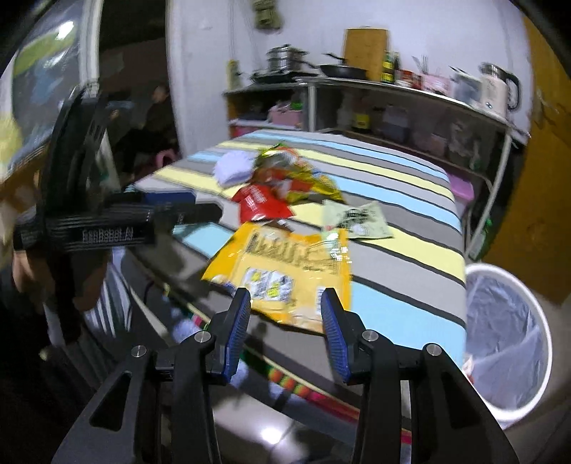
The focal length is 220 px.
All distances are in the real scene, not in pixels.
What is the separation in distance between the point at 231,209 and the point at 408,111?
1216mm

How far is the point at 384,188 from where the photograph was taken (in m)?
0.319

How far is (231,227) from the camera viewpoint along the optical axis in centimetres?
25.1

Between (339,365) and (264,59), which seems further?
(264,59)

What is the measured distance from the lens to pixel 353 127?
1.204 metres

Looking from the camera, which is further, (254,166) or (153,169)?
(153,169)

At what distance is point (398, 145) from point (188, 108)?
4.482 feet

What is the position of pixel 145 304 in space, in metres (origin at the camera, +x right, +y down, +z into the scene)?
(-0.131, 0.062, 0.172)

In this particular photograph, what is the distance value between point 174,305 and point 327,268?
139 mm

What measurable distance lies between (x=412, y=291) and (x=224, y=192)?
0.922 ft

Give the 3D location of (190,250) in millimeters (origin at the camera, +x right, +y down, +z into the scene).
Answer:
(-99, 12, 219)

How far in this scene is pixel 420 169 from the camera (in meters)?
0.400

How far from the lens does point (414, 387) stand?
57 millimetres

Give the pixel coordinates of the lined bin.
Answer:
[507, 339]

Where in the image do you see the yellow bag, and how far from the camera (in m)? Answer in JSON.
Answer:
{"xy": [286, 271], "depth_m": 0.175}

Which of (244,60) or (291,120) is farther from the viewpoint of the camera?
(244,60)

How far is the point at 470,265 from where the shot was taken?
9.19 inches

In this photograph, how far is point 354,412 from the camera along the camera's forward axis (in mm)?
97

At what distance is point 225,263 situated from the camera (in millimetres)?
177
